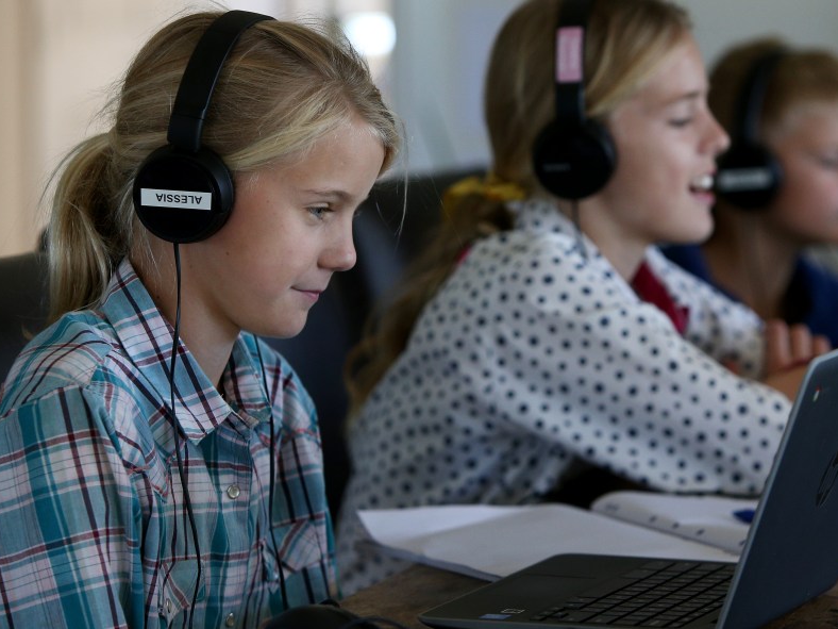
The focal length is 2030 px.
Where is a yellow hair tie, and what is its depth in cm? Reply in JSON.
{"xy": [482, 189], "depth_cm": 208.0}
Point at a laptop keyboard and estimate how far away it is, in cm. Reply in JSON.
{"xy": [650, 597], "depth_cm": 141.1}
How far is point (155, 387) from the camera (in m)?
1.448
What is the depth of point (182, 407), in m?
1.464
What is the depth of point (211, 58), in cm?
142.3
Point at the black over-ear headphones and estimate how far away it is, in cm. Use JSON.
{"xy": [184, 161], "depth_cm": 141.1}
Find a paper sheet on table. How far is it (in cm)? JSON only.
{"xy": [516, 538], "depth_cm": 160.3}
